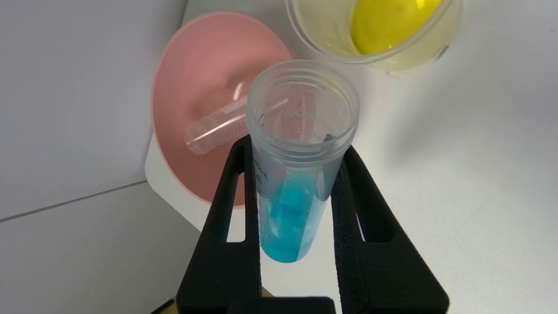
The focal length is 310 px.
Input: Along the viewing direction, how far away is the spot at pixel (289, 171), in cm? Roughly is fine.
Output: Its depth is about 10cm.
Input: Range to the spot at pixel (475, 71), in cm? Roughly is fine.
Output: The camera is 22cm from the spot at pixel (475, 71).
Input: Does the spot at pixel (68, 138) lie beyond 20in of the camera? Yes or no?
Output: No.
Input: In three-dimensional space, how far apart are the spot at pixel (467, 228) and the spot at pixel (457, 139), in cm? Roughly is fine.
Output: approx 7cm
